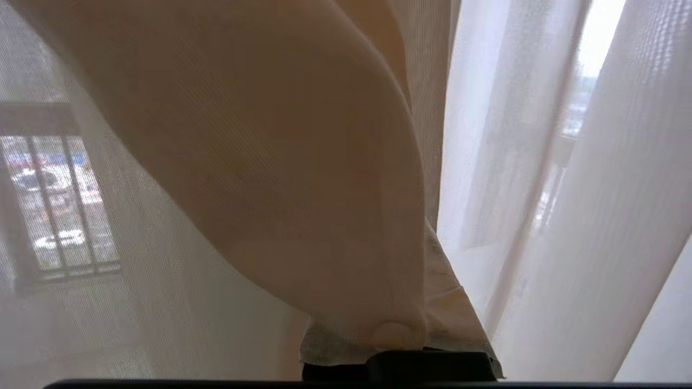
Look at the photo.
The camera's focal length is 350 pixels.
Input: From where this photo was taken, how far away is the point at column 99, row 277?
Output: 34.1 cm
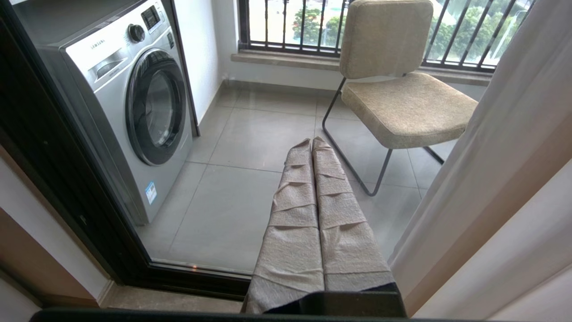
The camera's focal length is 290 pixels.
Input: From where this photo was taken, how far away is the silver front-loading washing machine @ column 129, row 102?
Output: 93.3 cm
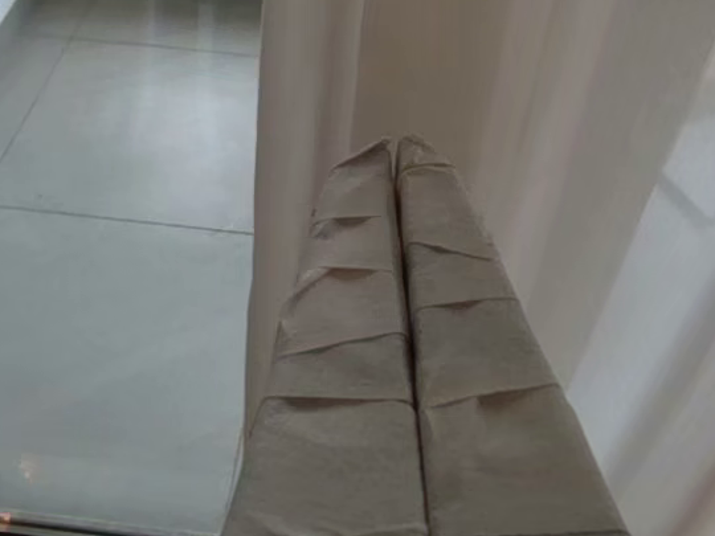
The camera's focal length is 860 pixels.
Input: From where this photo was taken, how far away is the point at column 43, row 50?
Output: 175.7 cm
